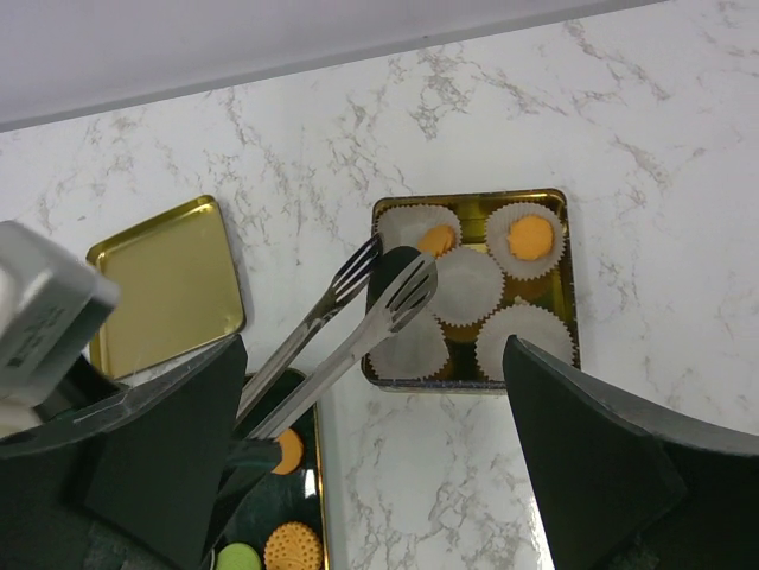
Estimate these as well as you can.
Can you confirm whether the paper cup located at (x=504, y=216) is wider than 15 cm? Answer: Nope.
Imagine someone sliding the paper cup over to the gold tin located at (x=170, y=264). Right or left, in the image? Answer: Left.
